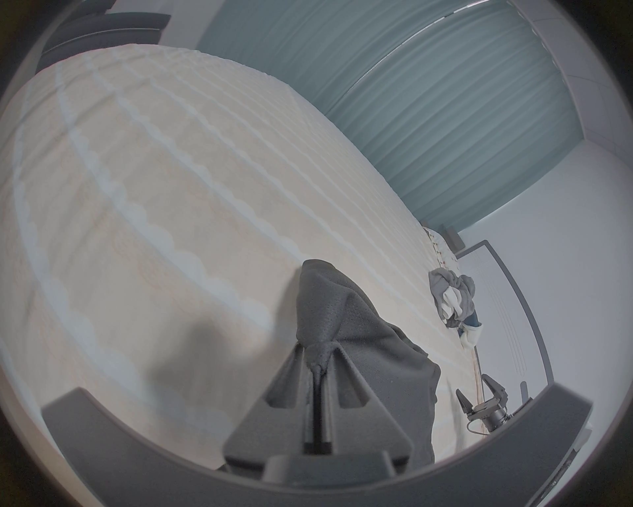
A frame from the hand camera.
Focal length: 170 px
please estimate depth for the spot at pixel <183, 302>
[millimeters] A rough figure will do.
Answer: 87 millimetres
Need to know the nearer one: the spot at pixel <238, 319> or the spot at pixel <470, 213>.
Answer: the spot at pixel <238, 319>
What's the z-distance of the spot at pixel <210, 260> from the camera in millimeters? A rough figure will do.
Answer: 112 millimetres
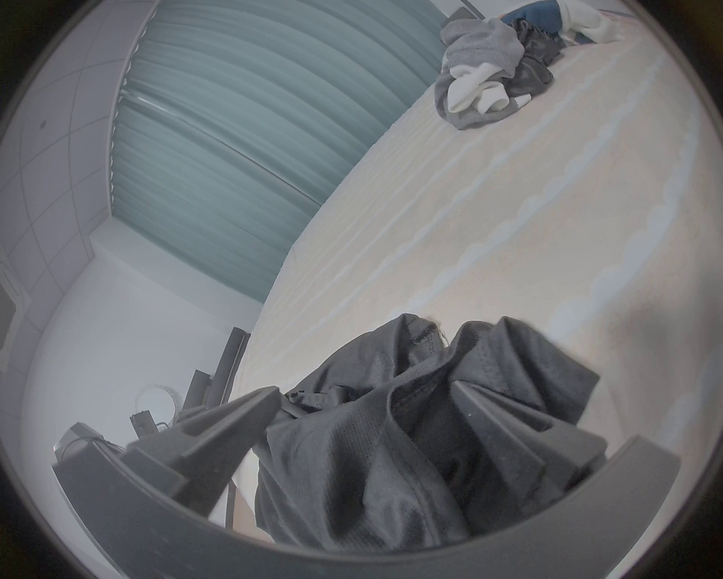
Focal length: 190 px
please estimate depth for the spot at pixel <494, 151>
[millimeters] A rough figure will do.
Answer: 160 millimetres
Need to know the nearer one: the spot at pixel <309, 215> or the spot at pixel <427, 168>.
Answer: the spot at pixel <427, 168>
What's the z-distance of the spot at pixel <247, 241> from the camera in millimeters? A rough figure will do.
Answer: 1785 millimetres
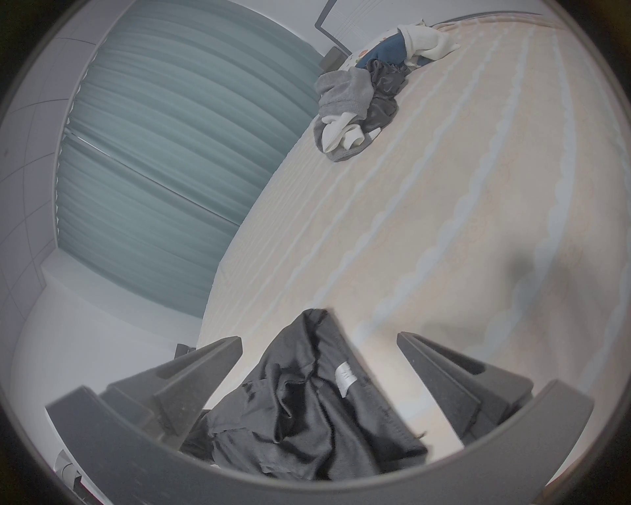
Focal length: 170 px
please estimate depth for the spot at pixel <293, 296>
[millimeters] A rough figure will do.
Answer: 260 millimetres
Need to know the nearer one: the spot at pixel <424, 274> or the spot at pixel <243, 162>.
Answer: the spot at pixel <424, 274>
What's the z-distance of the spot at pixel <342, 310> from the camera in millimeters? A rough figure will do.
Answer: 177 millimetres
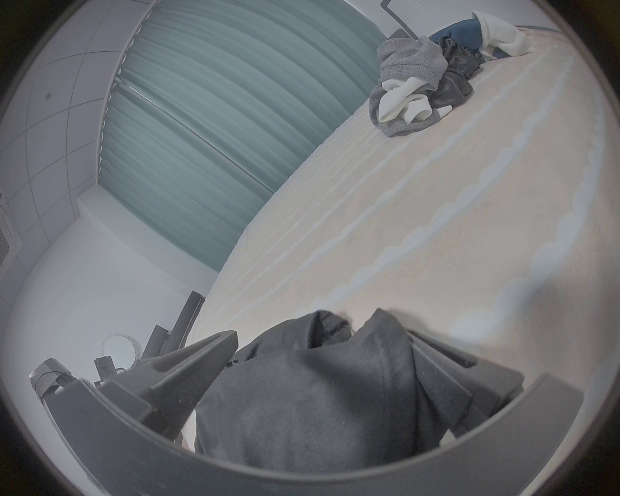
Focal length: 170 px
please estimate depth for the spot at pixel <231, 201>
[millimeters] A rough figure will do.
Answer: 1655 millimetres
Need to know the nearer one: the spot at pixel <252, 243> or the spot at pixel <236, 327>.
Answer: the spot at pixel <236, 327>
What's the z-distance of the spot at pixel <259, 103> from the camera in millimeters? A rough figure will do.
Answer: 1066 millimetres
